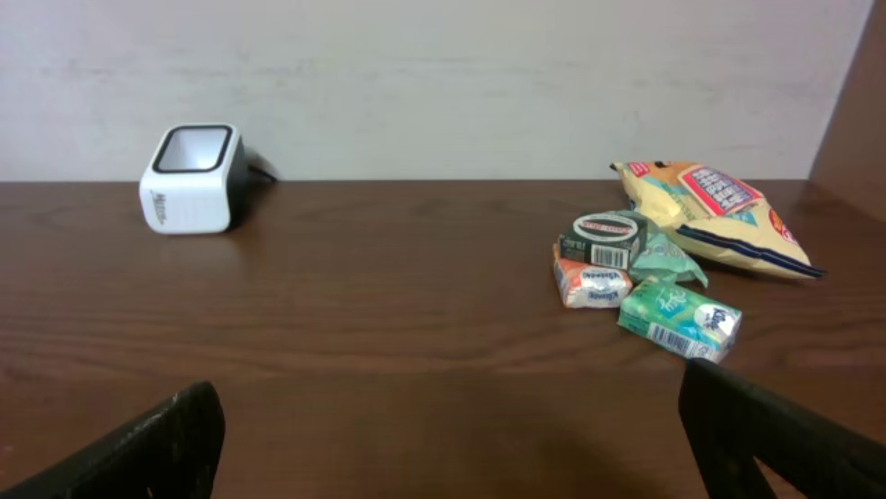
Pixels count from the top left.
sideways move needed to align with the packet at (684, 320), in centimetres? Positive means right.
17.9
What is the projected distance from the fingertips to the barcode at (611, 257) along the approach direction, in centimetres?
27.6
left shift needed to align gripper with the barcode at (611, 257)? Return a boolean.
False
